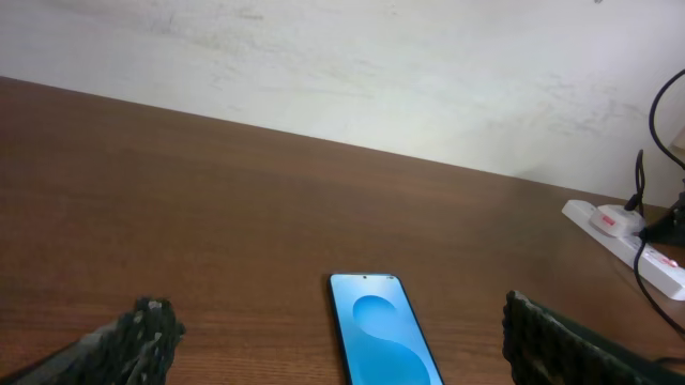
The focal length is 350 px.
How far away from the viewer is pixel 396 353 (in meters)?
0.282

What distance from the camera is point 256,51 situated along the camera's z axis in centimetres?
53.8

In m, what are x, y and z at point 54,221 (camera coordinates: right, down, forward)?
(-0.263, 0.026, 0.312)

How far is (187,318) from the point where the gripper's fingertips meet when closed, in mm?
220

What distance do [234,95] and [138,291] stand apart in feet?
1.240

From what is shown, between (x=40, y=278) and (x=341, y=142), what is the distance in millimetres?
464

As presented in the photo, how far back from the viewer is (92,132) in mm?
453

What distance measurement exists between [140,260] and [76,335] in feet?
0.252

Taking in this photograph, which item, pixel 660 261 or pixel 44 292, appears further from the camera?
pixel 660 261

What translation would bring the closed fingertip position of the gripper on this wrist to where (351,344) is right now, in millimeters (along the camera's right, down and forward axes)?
(8, 88, 183)

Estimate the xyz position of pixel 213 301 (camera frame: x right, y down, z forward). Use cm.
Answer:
(-10.8, 8.9, 28.7)

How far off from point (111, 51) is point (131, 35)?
40 millimetres

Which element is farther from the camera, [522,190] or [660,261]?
[522,190]

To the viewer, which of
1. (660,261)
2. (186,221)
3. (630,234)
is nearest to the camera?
(186,221)

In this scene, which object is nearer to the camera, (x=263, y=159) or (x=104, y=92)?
(x=263, y=159)

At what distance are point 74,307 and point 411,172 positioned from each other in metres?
0.487

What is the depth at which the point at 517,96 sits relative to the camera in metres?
0.624

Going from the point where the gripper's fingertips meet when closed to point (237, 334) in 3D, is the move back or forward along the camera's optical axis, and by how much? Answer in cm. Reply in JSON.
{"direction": "forward", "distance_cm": 17.2}

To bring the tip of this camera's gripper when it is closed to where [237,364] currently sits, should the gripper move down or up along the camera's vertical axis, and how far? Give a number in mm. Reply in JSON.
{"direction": "down", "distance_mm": 89}

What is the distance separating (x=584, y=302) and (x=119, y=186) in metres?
0.559

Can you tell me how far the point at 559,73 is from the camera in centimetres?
60.9

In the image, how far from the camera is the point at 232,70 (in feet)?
1.799

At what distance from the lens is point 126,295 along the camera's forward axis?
270mm

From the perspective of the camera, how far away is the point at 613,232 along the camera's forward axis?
543 mm

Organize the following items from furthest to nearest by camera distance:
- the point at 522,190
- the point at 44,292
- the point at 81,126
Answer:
the point at 522,190, the point at 81,126, the point at 44,292

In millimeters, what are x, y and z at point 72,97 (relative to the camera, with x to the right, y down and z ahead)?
(-407, -144, 516)

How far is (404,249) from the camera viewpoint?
1.359 ft
